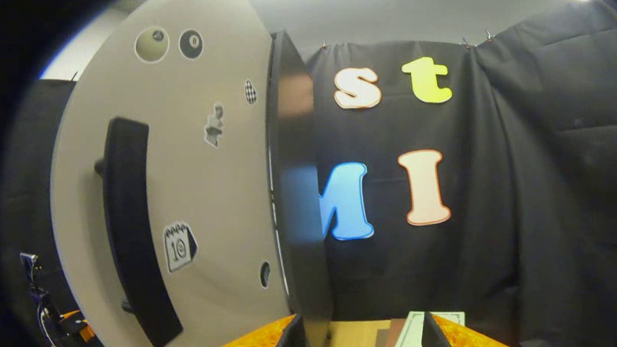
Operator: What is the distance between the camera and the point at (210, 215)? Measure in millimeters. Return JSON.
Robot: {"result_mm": 240}
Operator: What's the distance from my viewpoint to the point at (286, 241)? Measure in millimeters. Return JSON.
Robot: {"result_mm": 379}
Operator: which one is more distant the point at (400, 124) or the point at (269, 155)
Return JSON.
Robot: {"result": "point at (400, 124)"}
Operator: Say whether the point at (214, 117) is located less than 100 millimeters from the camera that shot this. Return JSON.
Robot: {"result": false}
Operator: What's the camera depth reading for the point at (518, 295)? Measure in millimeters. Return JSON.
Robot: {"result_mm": 475}
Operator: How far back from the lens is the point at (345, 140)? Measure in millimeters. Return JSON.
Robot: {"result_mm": 868}
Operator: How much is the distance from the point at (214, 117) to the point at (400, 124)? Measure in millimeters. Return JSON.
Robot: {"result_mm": 719}
